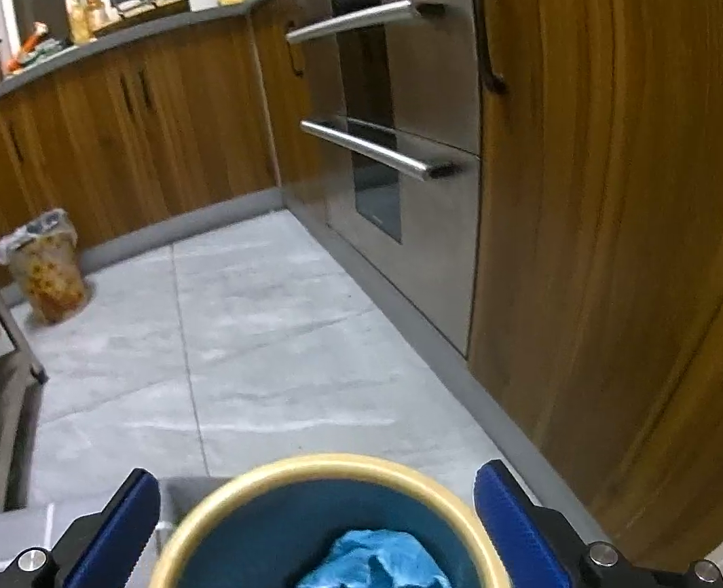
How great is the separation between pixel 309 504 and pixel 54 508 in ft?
0.909

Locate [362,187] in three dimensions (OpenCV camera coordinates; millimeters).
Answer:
(5, -213, 813)

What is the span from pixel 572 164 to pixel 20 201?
152.8 centimetres

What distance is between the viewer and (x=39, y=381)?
816 mm

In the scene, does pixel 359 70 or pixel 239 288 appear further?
pixel 239 288

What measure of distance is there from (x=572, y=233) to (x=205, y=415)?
2.200 ft

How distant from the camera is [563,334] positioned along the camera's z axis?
0.413 meters

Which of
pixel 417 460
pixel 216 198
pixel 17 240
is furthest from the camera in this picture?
pixel 216 198

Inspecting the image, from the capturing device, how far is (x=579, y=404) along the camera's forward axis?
406 mm

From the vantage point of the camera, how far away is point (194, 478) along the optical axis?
14.59 inches

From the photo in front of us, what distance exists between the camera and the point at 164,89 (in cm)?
113.6

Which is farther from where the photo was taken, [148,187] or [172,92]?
[148,187]

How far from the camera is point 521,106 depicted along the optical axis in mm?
370

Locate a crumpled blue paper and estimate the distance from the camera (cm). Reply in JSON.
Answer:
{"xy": [380, 581], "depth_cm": 32.2}

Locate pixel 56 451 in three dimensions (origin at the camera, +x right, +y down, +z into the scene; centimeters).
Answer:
(-62.2, 30.1, 63.9)

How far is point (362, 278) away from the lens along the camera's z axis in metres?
1.007

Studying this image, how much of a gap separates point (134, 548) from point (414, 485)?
0.255 m

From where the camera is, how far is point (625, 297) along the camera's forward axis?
1.055 feet
